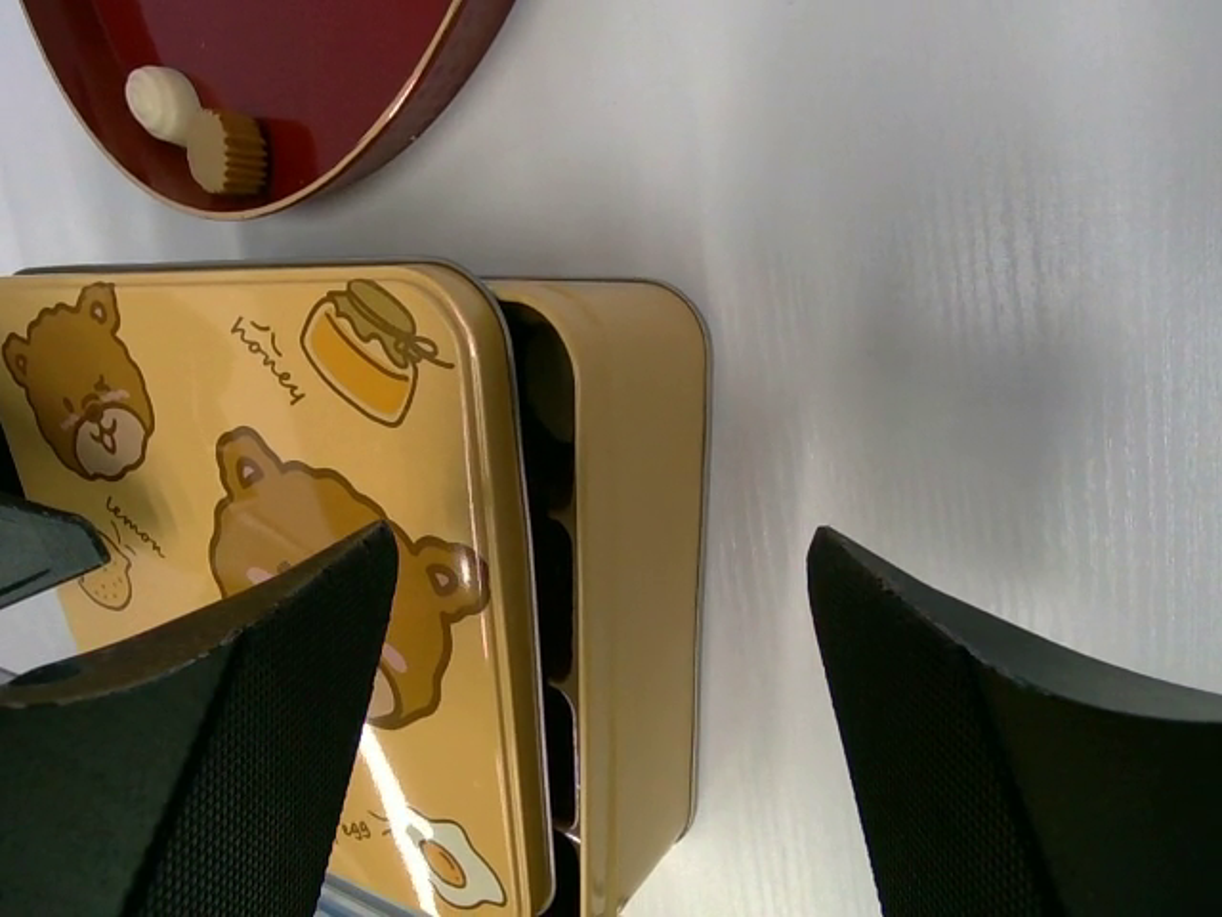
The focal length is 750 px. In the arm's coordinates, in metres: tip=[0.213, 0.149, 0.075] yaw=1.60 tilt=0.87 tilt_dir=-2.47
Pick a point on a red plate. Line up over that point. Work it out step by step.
Red plate: at (340, 81)
Going straight down, the gripper lands at: (738, 484)
Error right in the picture ~ -0.145 m
Error up in the picture ~ 0.118 m
Picture right, in the arm's axes = (cos(yaw), sin(yaw)) = (cos(1.60), sin(1.60)) = (-0.029, 1.000)
Picture up, in the arm's axes = (-sin(yaw), cos(yaw)) = (-1.000, -0.029)
Move = error right * picture right + error up * picture up = -0.145 * (-0.029, 1.000) + 0.118 * (-1.000, -0.029) = (-0.114, -0.148) m
Goal = tip + move = (0.213, 0.149) + (-0.114, -0.148) = (0.099, 0.001) m
Distance to move = sqrt((-0.114)**2 + (-0.148)**2) = 0.187 m
Lined up before moving (within 0.02 m)? 0.187 >= 0.02, so no
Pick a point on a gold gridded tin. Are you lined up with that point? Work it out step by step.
Gold gridded tin: at (226, 415)
Going straight down, the gripper lands at: (738, 484)
Error right in the picture ~ -0.096 m
Error up in the picture ~ 0.020 m
Picture right, in the arm's axes = (cos(yaw), sin(yaw)) = (cos(1.60), sin(1.60)) = (-0.029, 1.000)
Picture up, in the arm's axes = (-sin(yaw), cos(yaw)) = (-1.000, -0.029)
Move = error right * picture right + error up * picture up = -0.096 * (-0.029, 1.000) + 0.020 * (-1.000, -0.029) = (-0.017, -0.097) m
Goal = tip + move = (0.213, 0.149) + (-0.017, -0.097) = (0.196, 0.052) m
Distance to move = sqrt((-0.017)**2 + (-0.097)**2) = 0.098 m
Lined up (within 0.02 m)? 0.098 >= 0.02, so no
